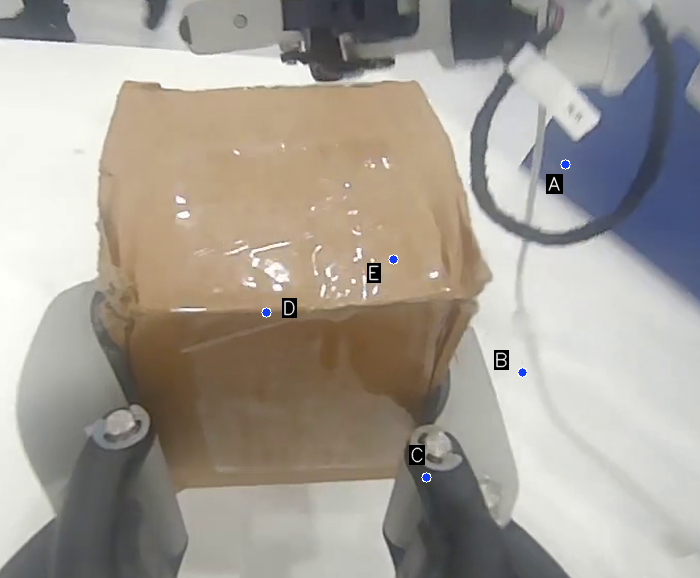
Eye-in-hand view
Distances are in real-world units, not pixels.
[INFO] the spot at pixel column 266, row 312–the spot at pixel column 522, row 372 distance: 274 millimeters
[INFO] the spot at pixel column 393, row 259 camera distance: 98 millimeters
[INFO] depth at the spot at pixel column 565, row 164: 638 millimeters
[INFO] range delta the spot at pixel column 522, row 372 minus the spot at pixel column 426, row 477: 242 millimeters
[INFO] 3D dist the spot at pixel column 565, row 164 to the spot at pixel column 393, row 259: 611 millimeters
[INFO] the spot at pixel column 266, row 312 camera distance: 91 millimeters
